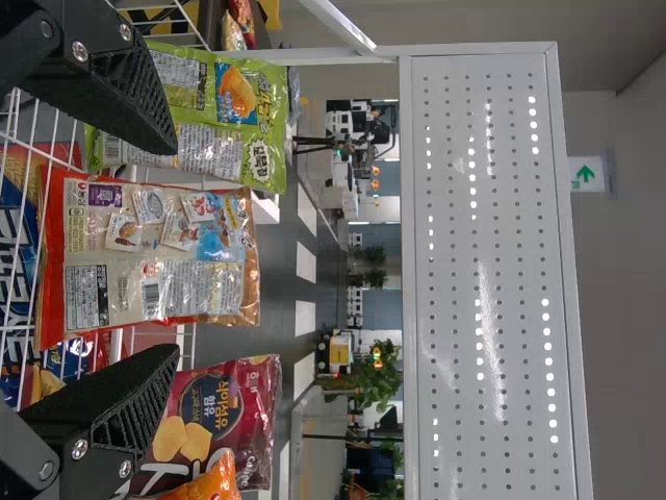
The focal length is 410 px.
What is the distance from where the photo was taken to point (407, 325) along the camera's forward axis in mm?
456

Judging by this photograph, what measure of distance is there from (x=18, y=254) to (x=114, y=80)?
15.01 inches

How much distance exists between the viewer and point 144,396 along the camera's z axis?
4.77 inches

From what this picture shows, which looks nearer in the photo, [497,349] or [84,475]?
[84,475]

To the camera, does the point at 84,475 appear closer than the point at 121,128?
Yes

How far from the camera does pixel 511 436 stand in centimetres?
43.2

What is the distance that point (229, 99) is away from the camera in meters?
0.479

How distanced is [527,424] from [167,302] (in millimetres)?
400

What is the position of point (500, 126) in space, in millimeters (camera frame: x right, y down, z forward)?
(191, -143, 480)

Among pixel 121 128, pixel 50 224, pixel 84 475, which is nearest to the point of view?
pixel 84 475

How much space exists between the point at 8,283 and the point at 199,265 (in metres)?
0.178

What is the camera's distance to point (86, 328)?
1.238ft

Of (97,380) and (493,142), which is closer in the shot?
(97,380)

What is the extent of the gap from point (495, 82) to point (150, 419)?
506 mm

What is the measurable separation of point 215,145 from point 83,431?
1.371 ft

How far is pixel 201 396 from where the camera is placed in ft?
1.361

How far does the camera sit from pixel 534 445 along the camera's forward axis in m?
0.430

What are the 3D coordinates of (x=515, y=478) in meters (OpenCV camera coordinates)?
(0.187, 0.243, 0.426)

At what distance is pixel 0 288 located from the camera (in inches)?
15.39

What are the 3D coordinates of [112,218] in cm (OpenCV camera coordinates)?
(-22.1, -2.9, 40.1)

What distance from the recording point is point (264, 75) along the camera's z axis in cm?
50.7

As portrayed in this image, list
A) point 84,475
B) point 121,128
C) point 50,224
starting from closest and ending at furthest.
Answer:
1. point 84,475
2. point 121,128
3. point 50,224
